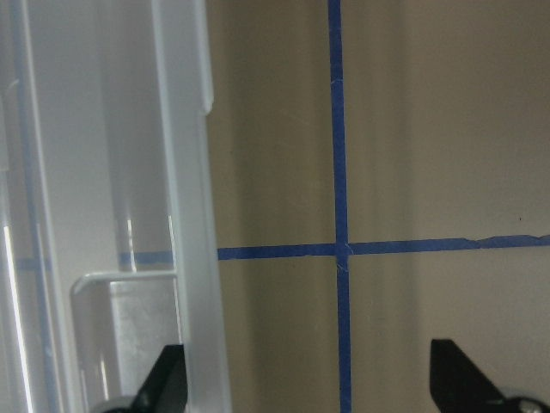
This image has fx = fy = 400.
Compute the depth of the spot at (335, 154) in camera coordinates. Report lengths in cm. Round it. 32
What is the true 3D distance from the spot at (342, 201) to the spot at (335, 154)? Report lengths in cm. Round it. 4
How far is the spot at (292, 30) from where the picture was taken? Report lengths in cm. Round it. 32
